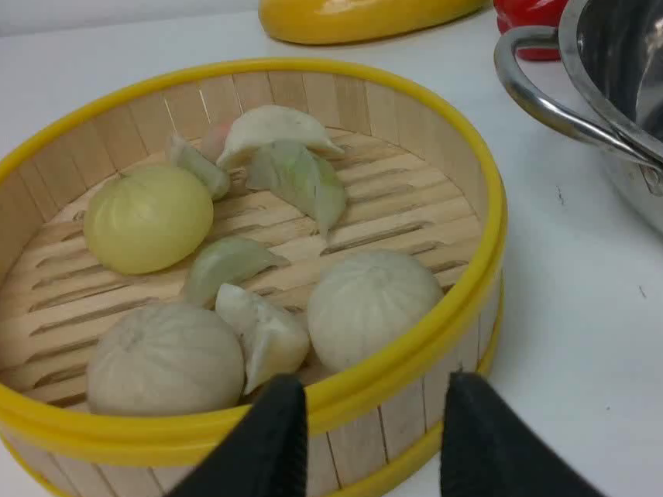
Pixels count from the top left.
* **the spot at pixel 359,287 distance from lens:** 242 millimetres
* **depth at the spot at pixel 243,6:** 569 millimetres
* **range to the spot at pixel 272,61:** 367 millimetres
